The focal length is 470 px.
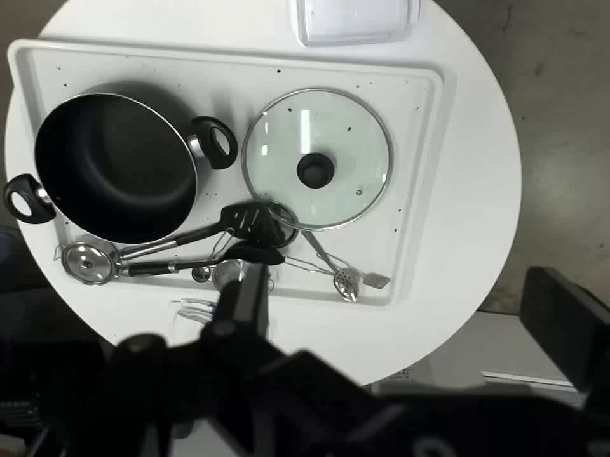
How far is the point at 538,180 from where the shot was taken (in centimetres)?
154.1

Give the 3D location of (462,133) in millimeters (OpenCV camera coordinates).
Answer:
(247, -149, 728)

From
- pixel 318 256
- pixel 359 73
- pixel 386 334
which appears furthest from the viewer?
pixel 386 334

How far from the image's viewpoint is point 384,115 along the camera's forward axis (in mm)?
725

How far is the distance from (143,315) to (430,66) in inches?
28.92

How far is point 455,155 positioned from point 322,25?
0.291 m

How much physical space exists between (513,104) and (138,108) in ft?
3.758

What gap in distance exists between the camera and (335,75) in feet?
2.299

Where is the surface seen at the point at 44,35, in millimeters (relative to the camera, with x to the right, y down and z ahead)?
(-392, -291, 703)

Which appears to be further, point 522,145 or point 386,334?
point 522,145

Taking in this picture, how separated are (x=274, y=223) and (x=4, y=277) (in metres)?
1.051

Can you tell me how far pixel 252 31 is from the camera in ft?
2.227

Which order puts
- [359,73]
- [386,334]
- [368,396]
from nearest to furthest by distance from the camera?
[368,396] → [359,73] → [386,334]

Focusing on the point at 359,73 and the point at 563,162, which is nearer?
the point at 359,73

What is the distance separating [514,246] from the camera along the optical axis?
1.671 metres

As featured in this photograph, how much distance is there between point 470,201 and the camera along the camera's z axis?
0.784m

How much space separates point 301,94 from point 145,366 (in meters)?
0.663

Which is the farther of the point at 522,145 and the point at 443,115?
the point at 522,145

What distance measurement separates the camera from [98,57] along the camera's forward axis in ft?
2.337

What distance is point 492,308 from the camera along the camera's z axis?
5.952 ft

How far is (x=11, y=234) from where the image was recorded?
5.376 ft

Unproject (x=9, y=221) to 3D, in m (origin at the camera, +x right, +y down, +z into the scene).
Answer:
(-1.064, -0.024, 1.680)

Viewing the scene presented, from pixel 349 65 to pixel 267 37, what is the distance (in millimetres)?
126
